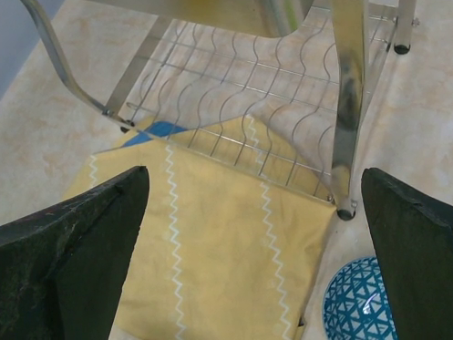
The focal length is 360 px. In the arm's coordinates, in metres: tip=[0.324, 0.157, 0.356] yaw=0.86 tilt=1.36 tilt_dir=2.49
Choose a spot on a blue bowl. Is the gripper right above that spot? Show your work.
Blue bowl: at (360, 308)
Where the gripper would land: (324, 263)
Gap right in the picture ~ 0.038 m
Gap up in the picture ~ -0.050 m
Picture right, in the arm's axes = (cos(yaw), sin(yaw)) = (cos(0.86), sin(0.86)) = (0.652, 0.758)
Picture up, in the arm's axes = (-sin(yaw), cos(yaw)) = (-0.758, 0.652)
Move = gap right * picture right + gap up * picture up = 0.038 * (0.652, 0.758) + (-0.050) * (-0.758, 0.652) = (0.063, -0.004) m
Goal = tip + move = (0.324, 0.157) + (0.063, -0.004) = (0.387, 0.153) m
Distance to move = sqrt(0.063**2 + (-0.004)**2) = 0.063 m
Lined up (within 0.02 m)? 0.063 >= 0.02, so no
